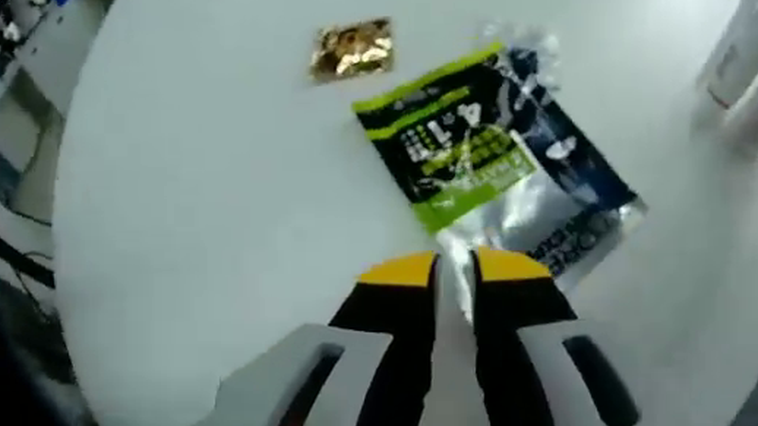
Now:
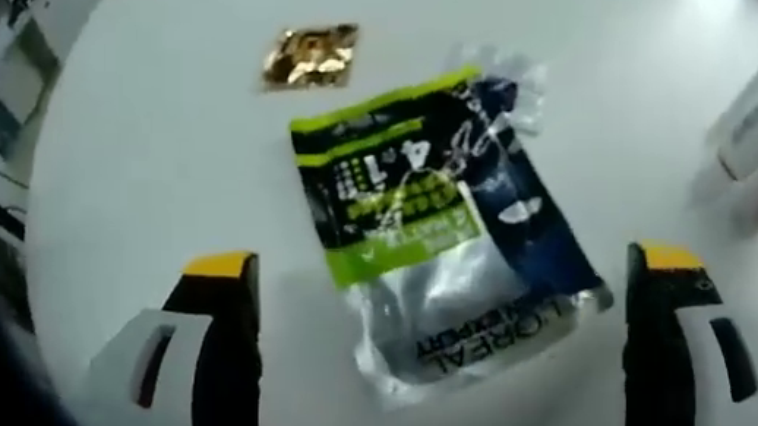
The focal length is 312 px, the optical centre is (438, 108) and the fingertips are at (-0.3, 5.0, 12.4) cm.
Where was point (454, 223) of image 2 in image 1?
[513, 164]
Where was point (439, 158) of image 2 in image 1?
[491, 115]
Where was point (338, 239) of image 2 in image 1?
[419, 194]
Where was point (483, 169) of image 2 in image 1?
[526, 119]
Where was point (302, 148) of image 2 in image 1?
[369, 125]
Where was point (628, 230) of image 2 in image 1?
[647, 158]
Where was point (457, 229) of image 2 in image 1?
[516, 168]
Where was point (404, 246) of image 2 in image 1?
[477, 188]
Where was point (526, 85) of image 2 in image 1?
[542, 52]
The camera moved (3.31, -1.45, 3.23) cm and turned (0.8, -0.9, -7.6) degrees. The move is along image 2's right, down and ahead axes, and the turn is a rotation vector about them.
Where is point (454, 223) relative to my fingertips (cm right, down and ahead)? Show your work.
Match in image 1: (513, 164)
Lens distortion: small
Corrected for the turn = (513, 164) rotated by (-0.8, 0.9, 7.6) degrees = (510, 179)
Shift in x = 510 - 454 = 56 px
Pixels from centre = 510 - 438 = 72 px
Depth = (focal length * move right - pixels from centre * move ahead) / shift = (312 * 3.31 - 72 * 3.23) / 56 = (1032.72 - 232.56) / 56 = 800.16 / 56 = 14.3 cm
Right of the camera ≈ 0.7 cm
Down from the camera ≈ 5.5 cm
From the fingertips = (right, down, depth) - fingertips = (0.7, 5.5, 14.3) - (-0.3, 5.0, 12.4) = (1.0, 0.5, 1.9) cm
Between the fingers? no
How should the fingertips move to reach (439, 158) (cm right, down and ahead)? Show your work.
Match in image 1: (491, 115)
Lens distortion: small
Corrected for the turn = (491, 115) rotated by (-0.8, 0.9, 7.6) degrees = (494, 127)
Shift in x = 494 - 439 = 55 px
Pixels from centre = 494 - 438 = 56 px
Depth = (focal length * move right - pixels from centre * move ahead) / shift = (312 * 3.31 - 56 * 3.23) / 55 = (1032.72 - 180.88) / 55 = 851.84 / 55 = 15.5 cm
Right of the camera = (x - centre x) * depth / focal length = (439 - 438) * 15.5 / 312 = 0.0 cm
Down from the camera = (y - centre y) * depth / focal length = (158 - 108) * 15.5 / 312 = 2.5 cm
From the fingertips = (right, down, depth) - fingertips = (0.0, 2.5, 15.5) - (-0.3, 5.0, 12.4) = (0.3, -2.5, 3.1) cm
Between the fingers? no
